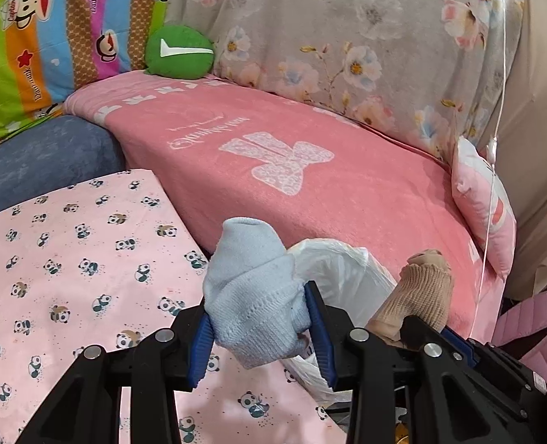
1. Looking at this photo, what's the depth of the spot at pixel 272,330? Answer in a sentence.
In this image, the depth of the spot at pixel 272,330 is roughly 8.9 cm.
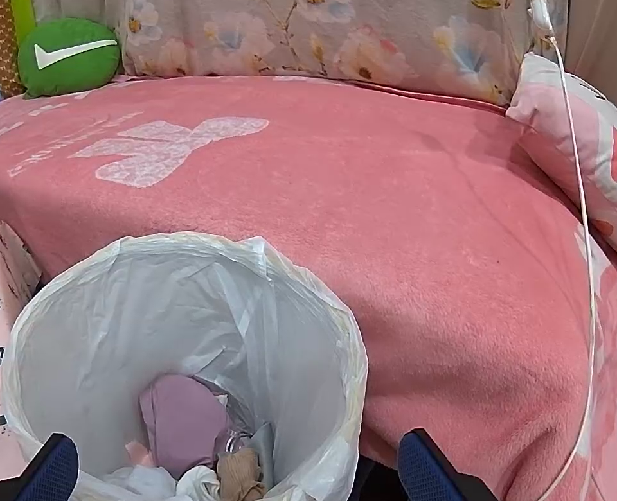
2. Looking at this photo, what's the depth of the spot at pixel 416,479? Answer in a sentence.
In this image, the depth of the spot at pixel 416,479 is roughly 9.1 cm.
